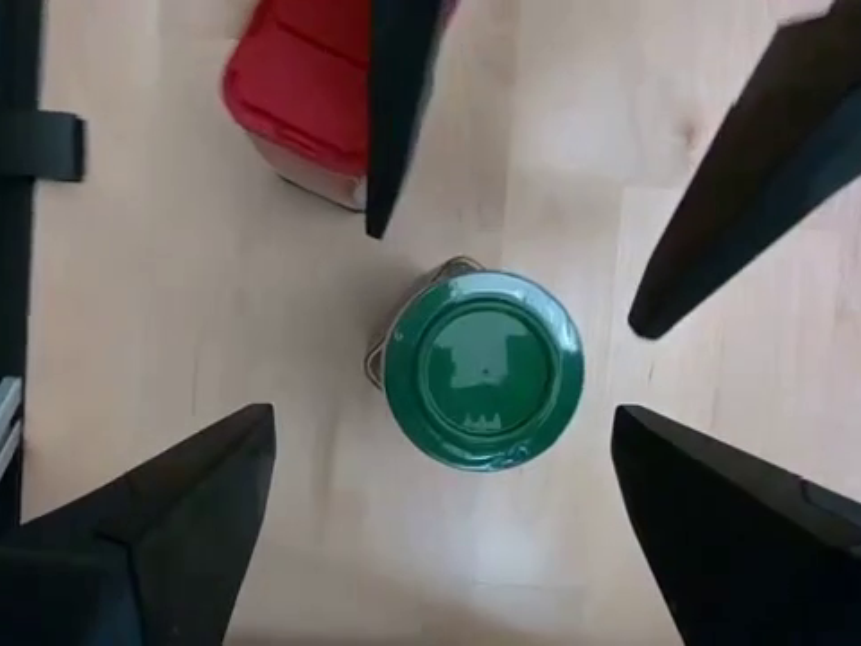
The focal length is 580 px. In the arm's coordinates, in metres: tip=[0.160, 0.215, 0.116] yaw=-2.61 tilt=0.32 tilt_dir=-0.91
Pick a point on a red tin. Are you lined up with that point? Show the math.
Red tin: at (305, 88)
Spot straight below the gripper: (440, 407)
Offset right in the picture ≈ -0.034 m
Offset up in the picture ≈ 0.077 m
Picture right, in the arm's axes = (cos(yaw), sin(yaw)) = (cos(-2.61), sin(-2.61)) = (-0.862, -0.507)
Picture up, in the arm's axes = (-sin(yaw), cos(yaw)) = (0.507, -0.862)
Move = offset right * picture right + offset up * picture up = -0.034 * (-0.862, -0.507) + 0.077 * (0.507, -0.862) = (0.068, -0.049) m
New position = tip + move = (0.160, 0.215) + (0.068, -0.049) = (0.228, 0.166) m
Length of the move = sqrt(0.068^2 + (-0.049)^2) = 0.084 m
Lined up (within 0.02 m)? 0.084 >= 0.02, so no
